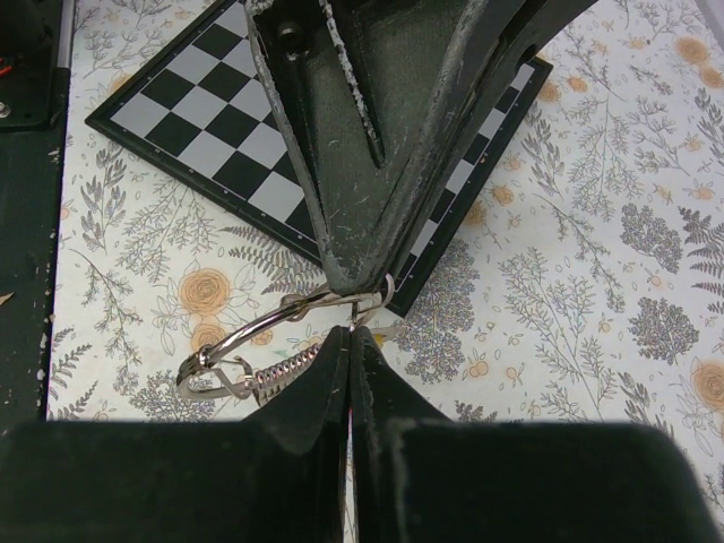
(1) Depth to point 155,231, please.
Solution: 0.402 meters.
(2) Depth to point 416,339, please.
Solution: 0.393 meters.
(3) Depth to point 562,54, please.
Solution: 0.535 meters.
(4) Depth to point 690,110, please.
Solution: 0.526 meters.
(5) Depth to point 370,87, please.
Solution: 0.131 meters.
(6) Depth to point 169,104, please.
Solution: 0.426 meters.
